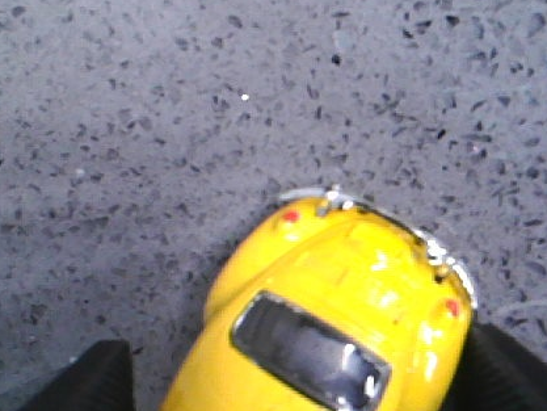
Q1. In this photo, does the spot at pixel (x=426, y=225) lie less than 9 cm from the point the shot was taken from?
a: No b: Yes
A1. a

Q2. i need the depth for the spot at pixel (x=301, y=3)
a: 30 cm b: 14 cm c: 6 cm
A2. b

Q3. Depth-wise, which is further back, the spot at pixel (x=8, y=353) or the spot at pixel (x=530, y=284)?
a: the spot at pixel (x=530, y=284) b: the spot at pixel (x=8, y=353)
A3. b

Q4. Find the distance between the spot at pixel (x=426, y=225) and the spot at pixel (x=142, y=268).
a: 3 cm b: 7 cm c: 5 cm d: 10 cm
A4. b

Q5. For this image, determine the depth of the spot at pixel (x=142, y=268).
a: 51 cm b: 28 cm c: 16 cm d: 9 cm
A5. c

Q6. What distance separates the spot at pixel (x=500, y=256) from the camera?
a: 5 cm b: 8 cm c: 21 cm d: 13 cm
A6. d

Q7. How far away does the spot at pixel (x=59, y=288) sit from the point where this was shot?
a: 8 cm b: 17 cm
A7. b

